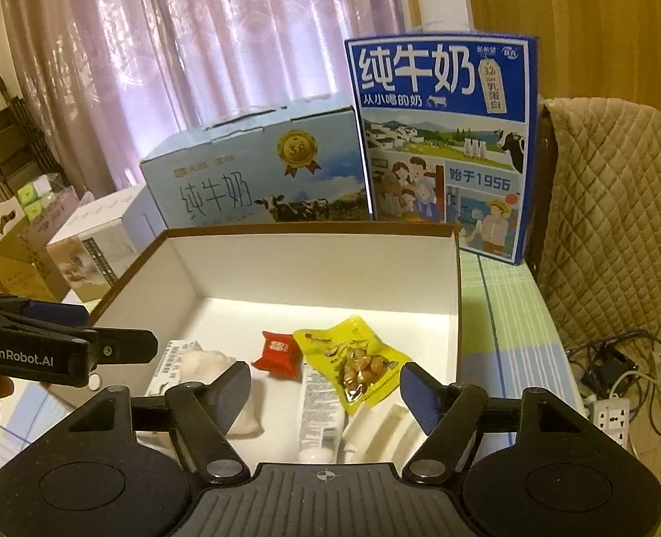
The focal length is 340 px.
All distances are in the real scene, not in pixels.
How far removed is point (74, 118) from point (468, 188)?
5.867ft

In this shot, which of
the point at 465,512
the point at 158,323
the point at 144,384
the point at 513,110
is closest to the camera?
the point at 465,512

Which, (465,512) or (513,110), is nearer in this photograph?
(465,512)

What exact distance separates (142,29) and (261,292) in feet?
4.422

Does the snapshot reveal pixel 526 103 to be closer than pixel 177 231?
Yes

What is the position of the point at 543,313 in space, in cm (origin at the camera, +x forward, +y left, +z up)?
(33.6, -24.1, -4.8)

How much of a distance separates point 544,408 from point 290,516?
0.224ft

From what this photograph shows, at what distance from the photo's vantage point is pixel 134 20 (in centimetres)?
97.1

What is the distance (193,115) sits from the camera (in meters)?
1.235

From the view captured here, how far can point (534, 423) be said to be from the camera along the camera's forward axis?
65 mm

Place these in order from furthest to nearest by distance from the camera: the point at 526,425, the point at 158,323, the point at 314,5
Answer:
1. the point at 314,5
2. the point at 158,323
3. the point at 526,425

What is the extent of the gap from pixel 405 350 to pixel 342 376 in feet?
0.236

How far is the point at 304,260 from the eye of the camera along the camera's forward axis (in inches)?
14.41

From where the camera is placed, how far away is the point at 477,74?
292mm

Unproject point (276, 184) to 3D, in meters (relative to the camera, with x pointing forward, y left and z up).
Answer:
(0.409, 0.066, 0.102)

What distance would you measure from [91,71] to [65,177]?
655 millimetres

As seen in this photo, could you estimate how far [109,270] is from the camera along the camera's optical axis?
480 millimetres

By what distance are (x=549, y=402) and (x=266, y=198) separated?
39.3 centimetres

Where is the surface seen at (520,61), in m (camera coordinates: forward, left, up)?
(0.255, -0.184, 0.203)

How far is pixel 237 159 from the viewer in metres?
0.386

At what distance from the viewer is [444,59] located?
0.303 meters

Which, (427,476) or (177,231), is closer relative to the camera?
(427,476)

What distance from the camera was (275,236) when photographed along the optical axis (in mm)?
356
